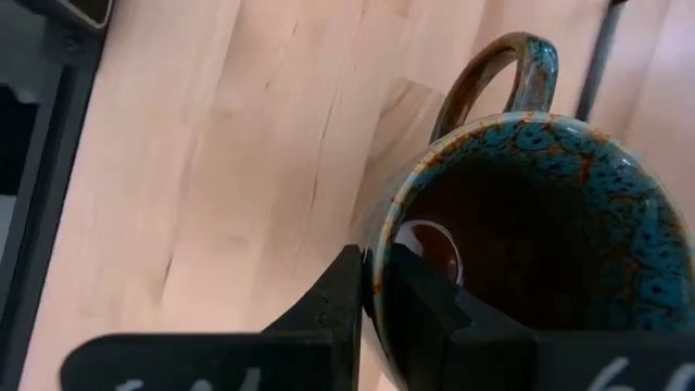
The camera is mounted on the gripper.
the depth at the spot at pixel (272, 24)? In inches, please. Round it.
7 in.
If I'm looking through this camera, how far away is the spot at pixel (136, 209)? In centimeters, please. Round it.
18 cm.
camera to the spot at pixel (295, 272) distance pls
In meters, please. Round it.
0.21 m.
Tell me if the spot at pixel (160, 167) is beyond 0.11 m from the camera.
Yes.
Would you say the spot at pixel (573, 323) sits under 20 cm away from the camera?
Yes.
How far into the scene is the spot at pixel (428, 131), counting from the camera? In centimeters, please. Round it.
22 cm.
